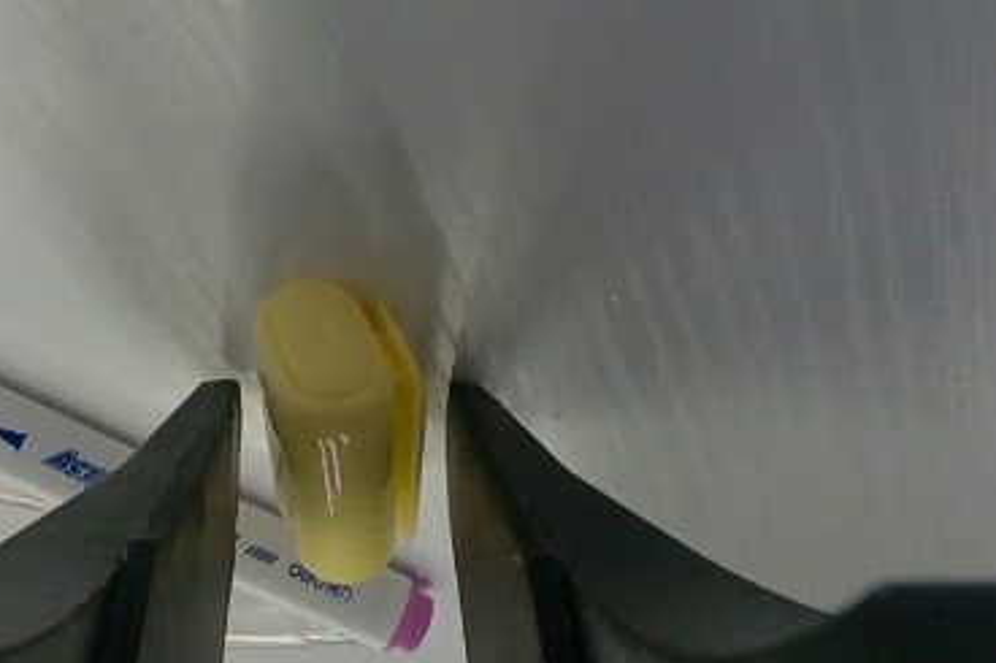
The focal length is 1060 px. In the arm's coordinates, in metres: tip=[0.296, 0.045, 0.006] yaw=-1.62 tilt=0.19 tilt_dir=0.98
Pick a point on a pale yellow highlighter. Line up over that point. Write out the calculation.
Pale yellow highlighter: pixel (339, 377)
Spot straight below the gripper: (341, 406)
Gap right in the image ≈ 0.003 m
Gap up in the image ≈ 0.021 m
Image right, in the arm's axes = (cos(yaw), sin(yaw)) = (cos(-1.62), sin(-1.62)) = (-0.049, -0.999)
Image up, in the arm's axes = (-sin(yaw), cos(yaw)) = (0.999, -0.049)
Move = gap right · image right + gap up · image up = 0.003 · (-0.049, -0.999) + 0.021 · (0.999, -0.049) = (0.021, -0.004) m
Target = tip + move = (0.296, 0.045) + (0.021, -0.004) = (0.317, 0.041) m
Distance to move = √(0.021² + (-0.004)²) = 0.021 m
Already lined up (within 0.02 m)? 0.021 ≥ 0.02, so no
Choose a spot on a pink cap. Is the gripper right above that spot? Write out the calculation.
Pink cap: pixel (418, 615)
Spot straight below the gripper: (341, 406)
Gap right in the image ≈ 0.013 m
Gap up in the image ≈ -0.055 m
Image right, in the arm's axes = (cos(yaw), sin(yaw)) = (cos(-1.62), sin(-1.62)) = (-0.049, -0.999)
Image up, in the arm's axes = (-sin(yaw), cos(yaw)) = (0.999, -0.049)
Move = gap right · image right + gap up · image up = 0.013 · (-0.049, -0.999) + (-0.055) · (0.999, -0.049) = (-0.056, -0.010) m
Target = tip + move = (0.296, 0.045) + (-0.056, -0.010) = (0.240, 0.035) m
Distance to move = √((-0.056)² + (-0.010)²) = 0.057 m
Lined up (within 0.02 m)? 0.057 ≥ 0.02, so no
